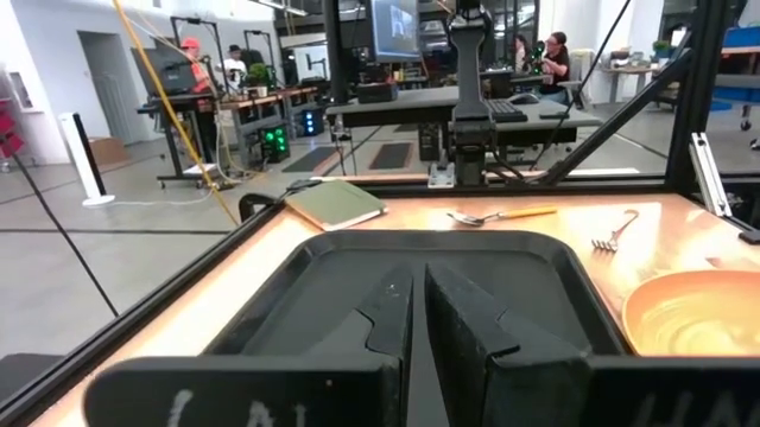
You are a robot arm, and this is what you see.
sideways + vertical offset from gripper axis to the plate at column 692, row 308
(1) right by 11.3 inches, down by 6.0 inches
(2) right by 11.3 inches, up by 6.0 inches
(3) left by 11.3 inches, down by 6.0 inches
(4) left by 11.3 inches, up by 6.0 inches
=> 1
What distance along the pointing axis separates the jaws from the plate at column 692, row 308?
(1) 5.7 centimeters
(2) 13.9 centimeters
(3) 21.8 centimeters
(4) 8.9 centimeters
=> 3
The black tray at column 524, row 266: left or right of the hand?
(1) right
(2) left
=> 1
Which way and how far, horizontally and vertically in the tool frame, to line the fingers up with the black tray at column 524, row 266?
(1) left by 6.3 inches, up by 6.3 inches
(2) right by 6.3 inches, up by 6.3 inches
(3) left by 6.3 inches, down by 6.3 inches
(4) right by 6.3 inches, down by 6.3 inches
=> 4
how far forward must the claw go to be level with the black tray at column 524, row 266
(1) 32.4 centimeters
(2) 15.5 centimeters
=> 1
